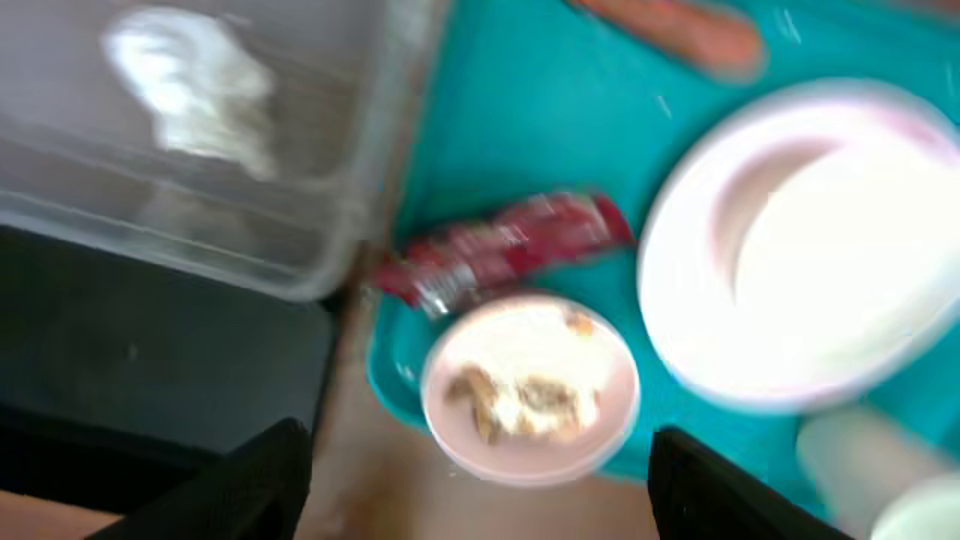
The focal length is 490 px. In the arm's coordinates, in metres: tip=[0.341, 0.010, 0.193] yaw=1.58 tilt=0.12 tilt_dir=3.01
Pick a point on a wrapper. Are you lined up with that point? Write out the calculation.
Wrapper: pixel (503, 257)
Where the gripper would land: (474, 230)
Gap right in the image ≈ 0.015 m
Gap up in the image ≈ -0.017 m
Image right, in the arm's axes = (cos(yaw), sin(yaw)) = (cos(1.58), sin(1.58)) = (-0.009, 1.000)
Image up, in the arm's axes = (-sin(yaw), cos(yaw)) = (-1.000, -0.009)
Move = gap right * image right + gap up * image up = 0.015 * (-0.009, 1.000) + (-0.017) * (-1.000, -0.009) = (0.017, 0.015) m
New position = tip + move = (0.341, 0.010) + (0.017, 0.015) = (0.358, 0.025) m
Length of the move = sqrt(0.017^2 + 0.015^2) = 0.023 m
Lined up (within 0.02 m)? 0.023 >= 0.02, so no
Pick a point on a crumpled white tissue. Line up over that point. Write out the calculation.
Crumpled white tissue: pixel (189, 83)
Where the gripper would land: (474, 230)
Gap right in the image ≈ -0.129 m
Gap up in the image ≈ 0.070 m
Image right, in the arm's axes = (cos(yaw), sin(yaw)) = (cos(1.58), sin(1.58)) = (-0.009, 1.000)
Image up, in the arm's axes = (-sin(yaw), cos(yaw)) = (-1.000, -0.009)
Move = gap right * image right + gap up * image up = -0.129 * (-0.009, 1.000) + 0.070 * (-1.000, -0.009) = (-0.069, -0.130) m
New position = tip + move = (0.341, 0.010) + (-0.069, -0.130) = (0.272, -0.120) m
Length of the move = sqrt((-0.069)^2 + (-0.130)^2) = 0.147 m
Lined up to begin with (within 0.02 m)? 0.147 >= 0.02, so no
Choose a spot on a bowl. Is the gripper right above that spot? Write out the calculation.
Bowl: pixel (528, 392)
Where the gripper would land: (474, 230)
Gap right in the image ≈ 0.033 m
Gap up in the image ≈ -0.103 m
Image right, in the arm's axes = (cos(yaw), sin(yaw)) = (cos(1.58), sin(1.58)) = (-0.009, 1.000)
Image up, in the arm's axes = (-sin(yaw), cos(yaw)) = (-1.000, -0.009)
Move = gap right * image right + gap up * image up = 0.033 * (-0.009, 1.000) + (-0.103) * (-1.000, -0.009) = (0.103, 0.034) m
New position = tip + move = (0.341, 0.010) + (0.103, 0.034) = (0.444, 0.044) m
Length of the move = sqrt(0.103^2 + 0.034^2) = 0.108 m
Lined up (within 0.02 m)? 0.108 >= 0.02, so no
